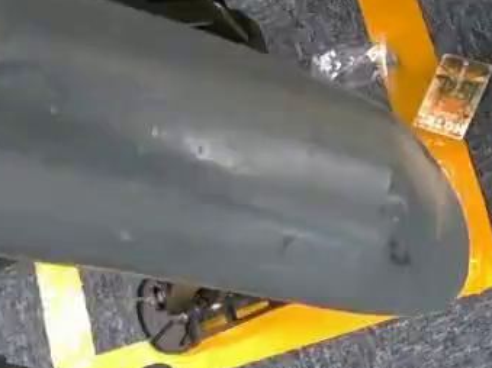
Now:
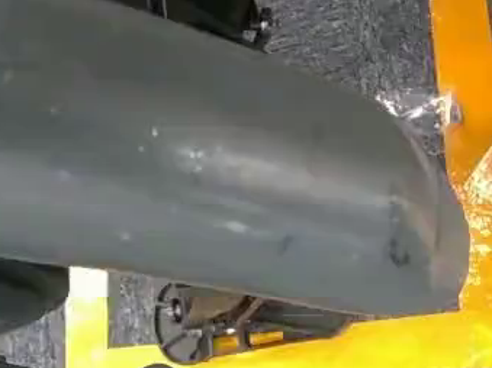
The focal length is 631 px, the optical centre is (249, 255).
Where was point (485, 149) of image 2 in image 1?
[426, 88]
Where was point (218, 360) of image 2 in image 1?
[207, 341]
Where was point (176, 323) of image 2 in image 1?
[160, 311]
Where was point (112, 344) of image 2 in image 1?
[99, 350]
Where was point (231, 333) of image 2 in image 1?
[216, 310]
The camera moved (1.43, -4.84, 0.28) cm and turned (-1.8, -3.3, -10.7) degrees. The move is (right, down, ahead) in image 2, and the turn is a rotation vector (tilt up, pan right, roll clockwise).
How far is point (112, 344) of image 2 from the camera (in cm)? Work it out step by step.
Same point in image 1: (99, 350)
Lens distortion: small
Without the rotation = (99, 350) rotated by (1.8, 3.3, 10.7) degrees = (124, 303)
Parallax in y = 303 - 344 = -41 px
Pixels from centre = 303 - 255 = 48 px
Depth = (focal length * move down - pixels from centre * move ahead) / parallax = (631 * (-4.84) - 48 * 0.28) / (-41) = (-3054.04 - 13.44) / (-41) = -3067.48 / (-41) = 74.8 cm
